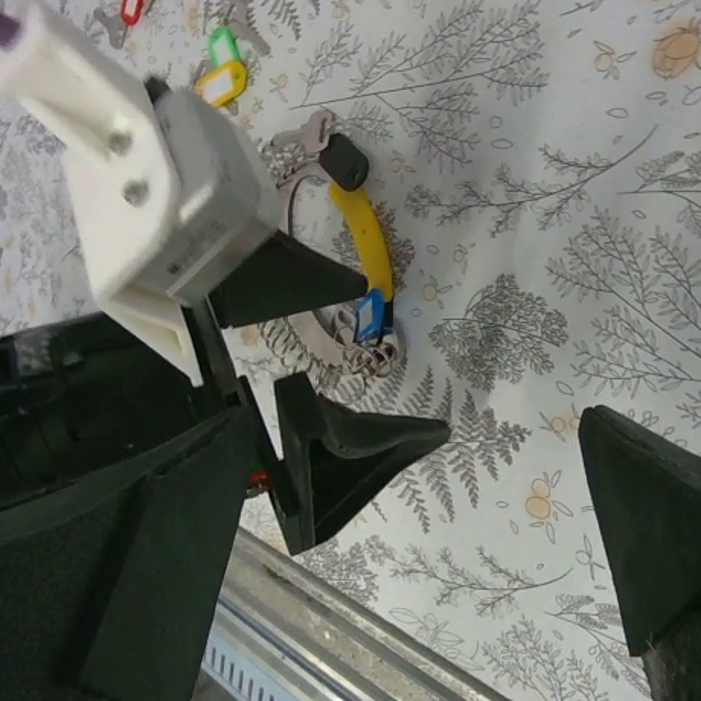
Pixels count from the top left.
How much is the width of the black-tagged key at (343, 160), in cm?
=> around 2.3cm
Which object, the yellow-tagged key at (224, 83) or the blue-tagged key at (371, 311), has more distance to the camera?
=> the yellow-tagged key
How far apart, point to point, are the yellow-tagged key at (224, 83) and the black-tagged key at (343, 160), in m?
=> around 0.124m
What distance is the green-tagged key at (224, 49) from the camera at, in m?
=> around 0.389m
